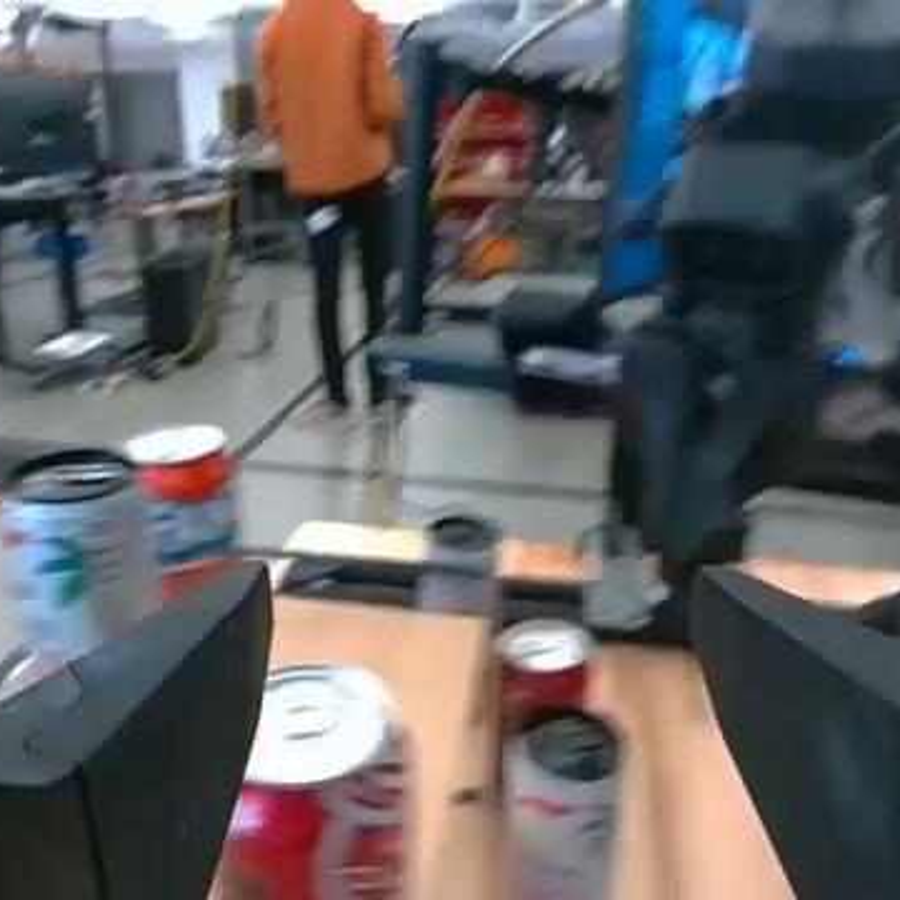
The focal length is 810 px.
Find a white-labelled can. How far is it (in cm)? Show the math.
Pixel: (566, 751)
Endpoints: (503, 803), (618, 803)
Apparent span = 618 - 503 = 115 px
Physical span: about 5.7 cm
Depth = focal length * physical span / apparent span = 810 * 5.7 / 115 = 40.1 cm
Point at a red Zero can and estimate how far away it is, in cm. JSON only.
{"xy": [178, 453], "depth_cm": 43.9}
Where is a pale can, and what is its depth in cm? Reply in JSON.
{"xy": [71, 511], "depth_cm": 30.7}
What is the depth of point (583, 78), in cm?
111.5
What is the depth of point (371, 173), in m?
3.025
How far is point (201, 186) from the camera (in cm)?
505.1
